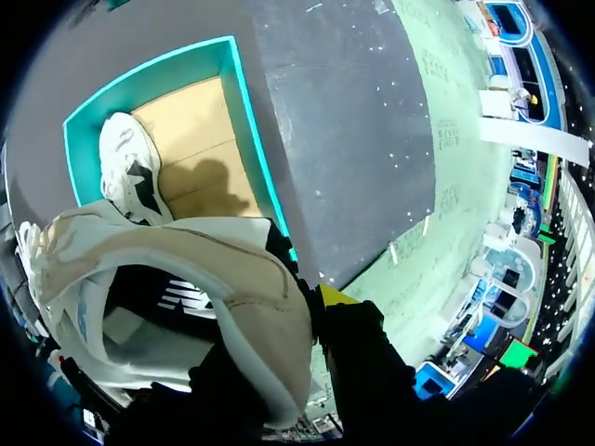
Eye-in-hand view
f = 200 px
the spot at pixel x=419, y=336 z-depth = 3.39 m
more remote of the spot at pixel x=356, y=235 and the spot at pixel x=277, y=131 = the spot at pixel x=356, y=235
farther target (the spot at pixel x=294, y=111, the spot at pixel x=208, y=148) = the spot at pixel x=294, y=111
